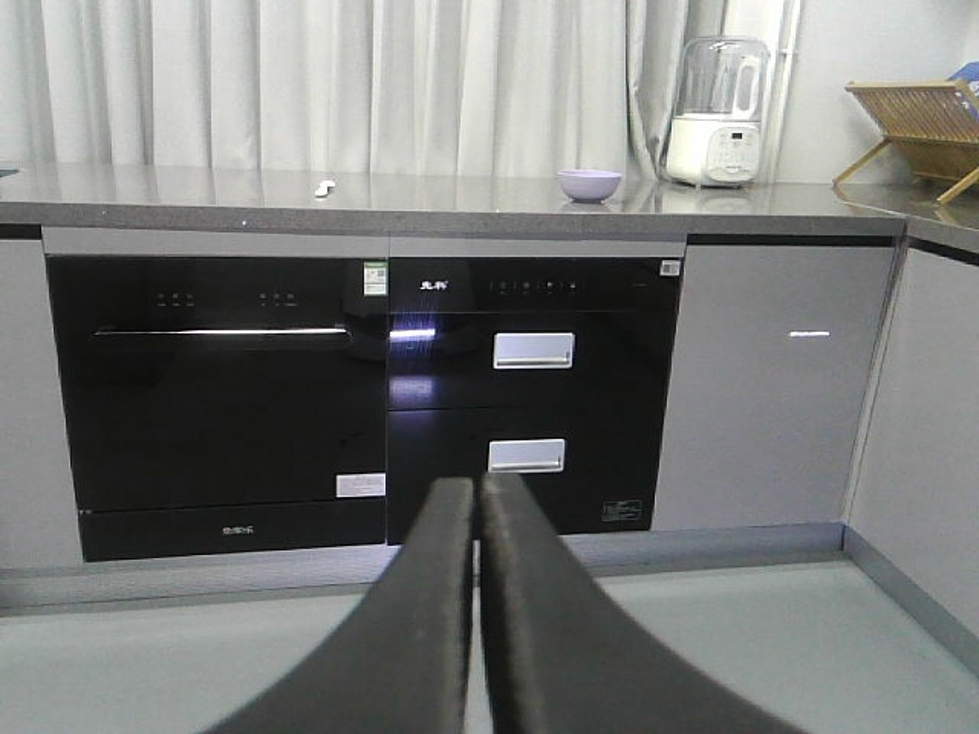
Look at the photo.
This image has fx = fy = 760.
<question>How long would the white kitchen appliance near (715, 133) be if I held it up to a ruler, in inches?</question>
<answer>About 14.7 inches, I think.</answer>
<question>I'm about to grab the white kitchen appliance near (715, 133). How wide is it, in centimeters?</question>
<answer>Looks like 22.2 centimeters.</answer>
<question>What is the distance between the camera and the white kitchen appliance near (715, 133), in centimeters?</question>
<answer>186.1 centimeters.</answer>
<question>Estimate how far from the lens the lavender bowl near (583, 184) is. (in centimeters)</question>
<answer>153.2 centimeters from the camera.</answer>
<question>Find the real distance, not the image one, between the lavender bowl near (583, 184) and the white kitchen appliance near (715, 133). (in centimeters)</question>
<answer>~52.7 centimeters</answer>
